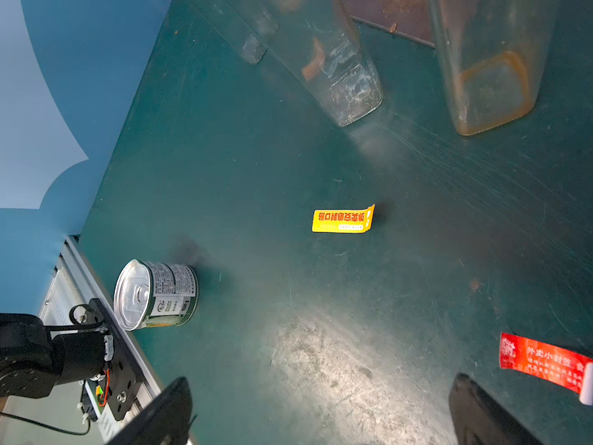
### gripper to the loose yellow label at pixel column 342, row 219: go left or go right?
right

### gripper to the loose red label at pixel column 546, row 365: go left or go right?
right

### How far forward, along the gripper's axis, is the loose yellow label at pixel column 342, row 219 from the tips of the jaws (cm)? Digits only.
19.0

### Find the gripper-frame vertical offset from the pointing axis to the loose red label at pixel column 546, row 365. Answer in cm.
6.1 down

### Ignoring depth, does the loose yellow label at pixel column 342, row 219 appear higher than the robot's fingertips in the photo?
yes

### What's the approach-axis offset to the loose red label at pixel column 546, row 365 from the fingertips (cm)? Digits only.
6.6

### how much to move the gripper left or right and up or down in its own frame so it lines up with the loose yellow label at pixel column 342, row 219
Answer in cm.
2.6 to the right, 2.0 down

